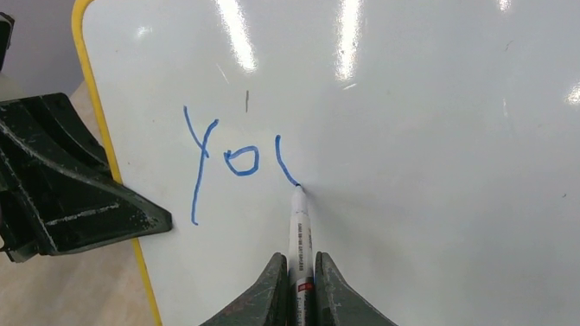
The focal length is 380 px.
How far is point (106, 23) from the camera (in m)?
0.193
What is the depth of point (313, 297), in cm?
10.9
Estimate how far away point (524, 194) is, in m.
0.165
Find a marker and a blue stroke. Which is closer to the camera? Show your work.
Marker: pixel (302, 266), depth ≈ 12.2 cm
Blue stroke: pixel (242, 150), depth ≈ 20.2 cm
Comparison: 12.2 < 20.2
Closer: marker
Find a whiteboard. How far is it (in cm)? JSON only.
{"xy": [474, 118], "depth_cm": 15.5}
